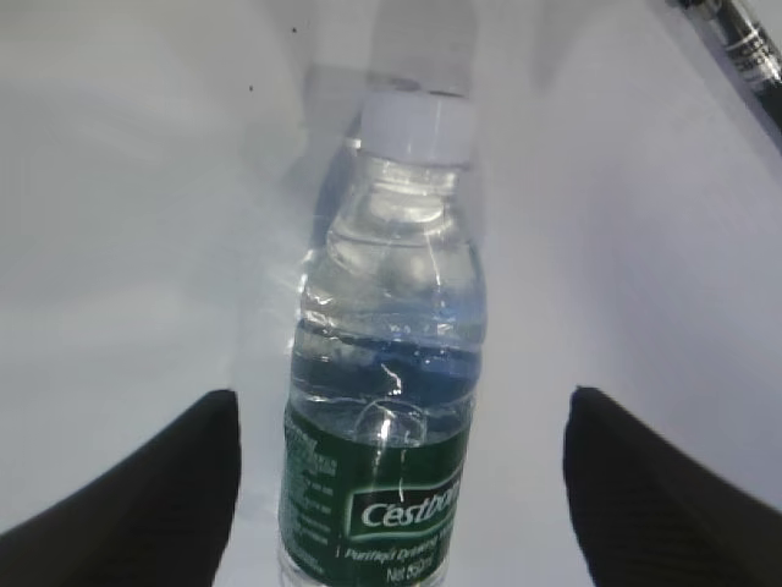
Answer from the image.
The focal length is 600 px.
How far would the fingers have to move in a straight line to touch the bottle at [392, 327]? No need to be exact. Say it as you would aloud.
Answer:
Five centimetres
